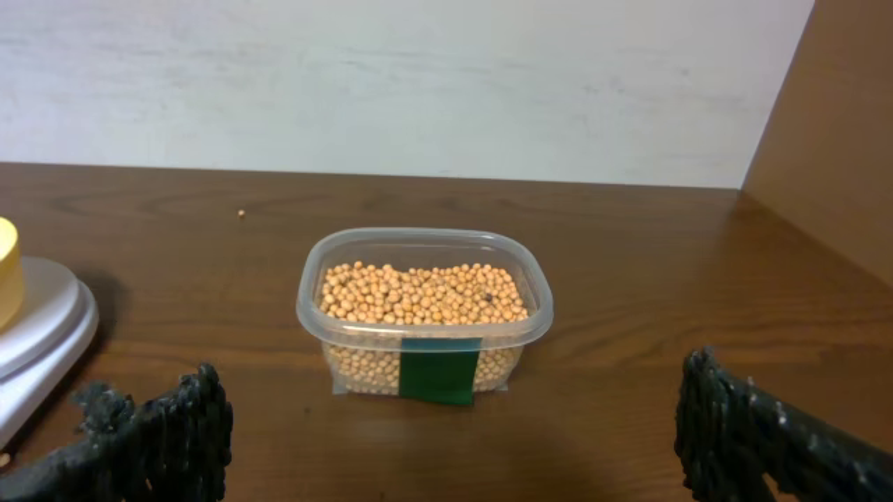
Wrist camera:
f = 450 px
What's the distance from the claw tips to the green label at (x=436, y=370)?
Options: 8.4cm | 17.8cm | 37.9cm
17.8cm
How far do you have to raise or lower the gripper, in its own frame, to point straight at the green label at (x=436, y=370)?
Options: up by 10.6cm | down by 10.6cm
down by 10.6cm
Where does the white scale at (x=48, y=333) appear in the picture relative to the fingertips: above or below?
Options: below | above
above
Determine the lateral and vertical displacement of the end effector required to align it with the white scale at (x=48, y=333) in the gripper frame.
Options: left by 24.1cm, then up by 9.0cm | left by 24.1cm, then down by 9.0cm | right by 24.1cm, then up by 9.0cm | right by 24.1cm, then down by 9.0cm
left by 24.1cm, then down by 9.0cm
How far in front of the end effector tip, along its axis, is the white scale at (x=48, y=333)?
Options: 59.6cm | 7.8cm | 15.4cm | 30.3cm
15.4cm
